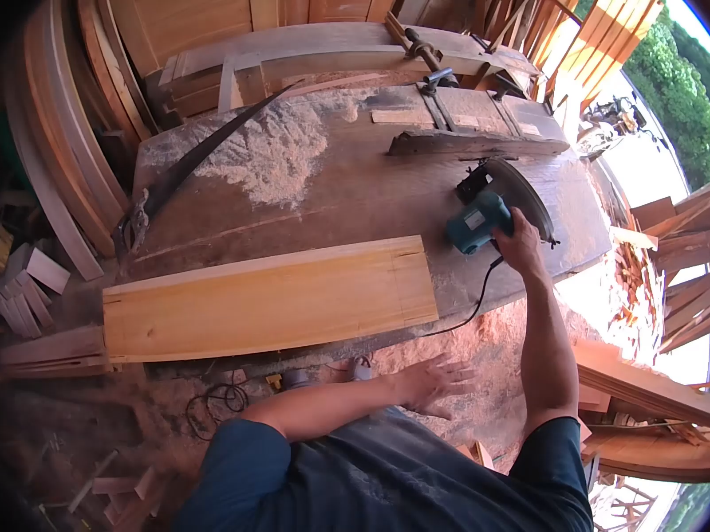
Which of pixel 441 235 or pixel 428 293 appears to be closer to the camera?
pixel 428 293

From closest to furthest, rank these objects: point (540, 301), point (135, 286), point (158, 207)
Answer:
point (540, 301)
point (135, 286)
point (158, 207)

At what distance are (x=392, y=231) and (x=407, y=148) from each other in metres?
0.218

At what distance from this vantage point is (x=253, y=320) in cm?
49.0

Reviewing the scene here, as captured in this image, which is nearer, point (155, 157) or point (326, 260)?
point (326, 260)

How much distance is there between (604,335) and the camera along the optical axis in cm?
166.3

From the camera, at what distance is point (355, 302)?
0.507 m

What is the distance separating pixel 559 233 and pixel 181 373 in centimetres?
110.1

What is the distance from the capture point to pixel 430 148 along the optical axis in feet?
2.047

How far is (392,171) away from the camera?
63.8 centimetres

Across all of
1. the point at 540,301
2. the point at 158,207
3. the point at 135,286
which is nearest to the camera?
the point at 540,301

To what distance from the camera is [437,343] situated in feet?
4.496

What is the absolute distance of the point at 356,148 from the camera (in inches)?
25.12

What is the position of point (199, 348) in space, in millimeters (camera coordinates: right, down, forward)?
(-317, 165, 469)

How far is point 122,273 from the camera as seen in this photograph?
0.465 meters

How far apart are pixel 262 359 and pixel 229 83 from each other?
0.894 metres

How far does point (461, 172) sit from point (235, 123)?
0.631 m

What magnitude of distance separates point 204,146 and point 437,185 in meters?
0.622

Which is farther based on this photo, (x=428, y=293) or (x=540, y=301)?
(x=428, y=293)

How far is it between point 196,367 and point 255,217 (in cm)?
35.6

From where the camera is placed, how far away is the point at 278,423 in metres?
0.305

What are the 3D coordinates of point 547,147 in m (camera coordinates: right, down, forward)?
(0.627, -0.394, 0.669)

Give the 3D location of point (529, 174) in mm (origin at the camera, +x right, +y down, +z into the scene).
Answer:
(555, -298, 708)
